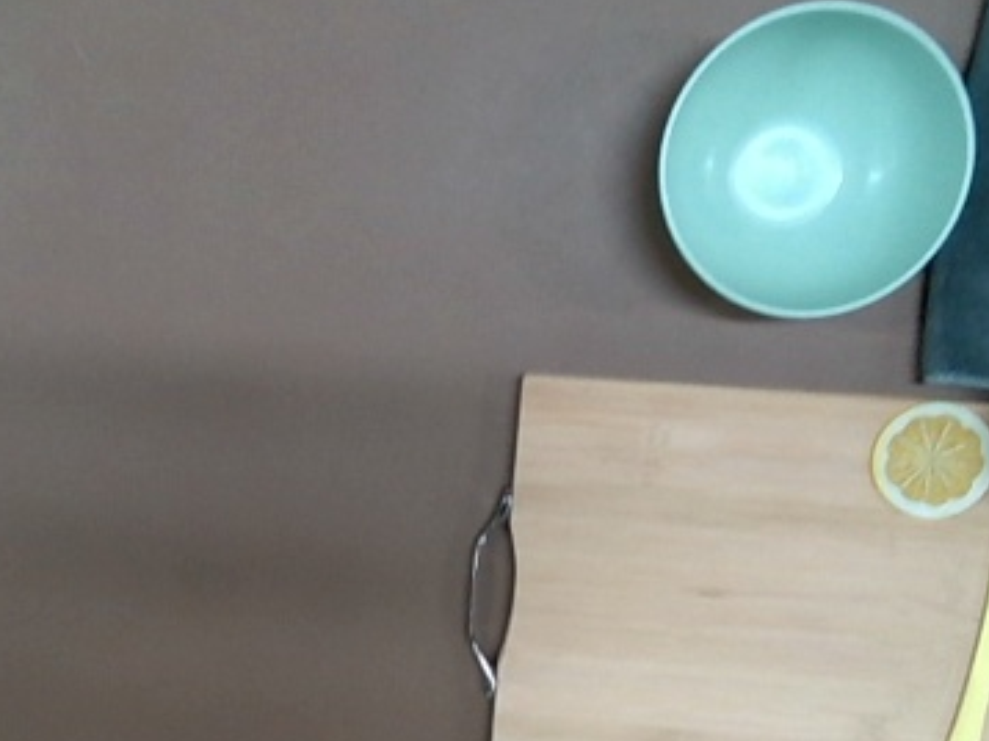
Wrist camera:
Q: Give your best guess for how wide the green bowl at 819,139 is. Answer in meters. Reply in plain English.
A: Side to side, the width of the green bowl at 819,139 is about 0.133 m.
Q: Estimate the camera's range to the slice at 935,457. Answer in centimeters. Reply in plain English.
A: Relative to the camera, the slice at 935,457 sits at a depth of 52.6 cm.
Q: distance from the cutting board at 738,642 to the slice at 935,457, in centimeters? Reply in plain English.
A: The distance from the cutting board at 738,642 to the slice at 935,457 is 13.3 cm.
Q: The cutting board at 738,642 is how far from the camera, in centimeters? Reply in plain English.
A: The camera is separated from the cutting board at 738,642 by 56.1 cm.
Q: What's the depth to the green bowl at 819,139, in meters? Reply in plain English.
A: The green bowl at 819,139 appears at a camera distance of 0.505 m.
